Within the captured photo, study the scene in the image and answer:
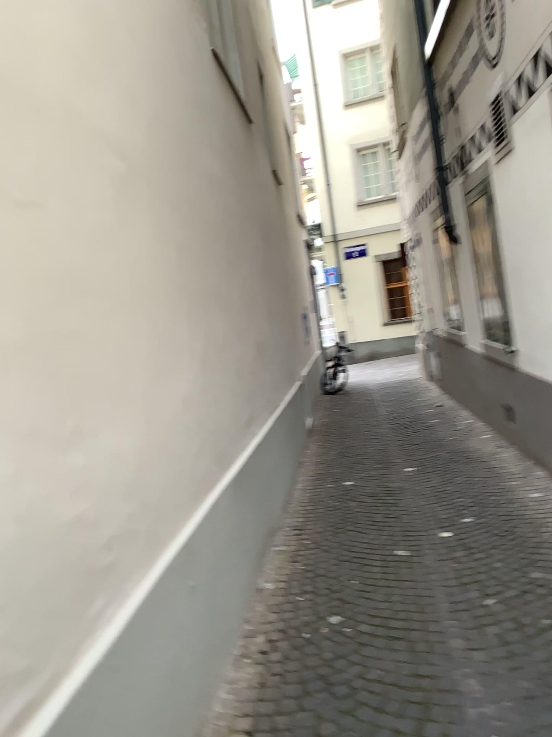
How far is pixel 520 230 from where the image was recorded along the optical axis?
468cm

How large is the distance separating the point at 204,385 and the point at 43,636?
176 centimetres

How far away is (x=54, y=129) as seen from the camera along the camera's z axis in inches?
69.5

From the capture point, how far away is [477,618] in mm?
2869

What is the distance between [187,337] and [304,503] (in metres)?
2.46

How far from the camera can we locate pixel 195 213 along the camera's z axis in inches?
128

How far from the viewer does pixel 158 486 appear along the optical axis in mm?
2254

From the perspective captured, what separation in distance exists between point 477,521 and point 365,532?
75 centimetres

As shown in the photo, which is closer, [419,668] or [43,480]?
[43,480]

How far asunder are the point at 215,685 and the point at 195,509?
69cm

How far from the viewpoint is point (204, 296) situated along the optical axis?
3.26 meters

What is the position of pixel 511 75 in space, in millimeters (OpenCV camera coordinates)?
(1624, -2015, 4246)

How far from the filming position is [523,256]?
4.72 m

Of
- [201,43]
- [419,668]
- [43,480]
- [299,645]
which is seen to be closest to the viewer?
[43,480]

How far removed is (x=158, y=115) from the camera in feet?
9.10

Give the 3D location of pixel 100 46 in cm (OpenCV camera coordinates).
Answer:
(-63, -115, 220)

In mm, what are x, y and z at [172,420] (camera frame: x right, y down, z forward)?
(-428, 221, 2510)

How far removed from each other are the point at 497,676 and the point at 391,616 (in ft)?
2.13

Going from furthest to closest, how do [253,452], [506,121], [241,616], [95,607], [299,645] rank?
1. [506,121]
2. [253,452]
3. [241,616]
4. [299,645]
5. [95,607]

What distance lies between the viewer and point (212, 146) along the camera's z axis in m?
3.94

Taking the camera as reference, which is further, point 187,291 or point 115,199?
point 187,291

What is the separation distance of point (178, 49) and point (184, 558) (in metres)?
2.69
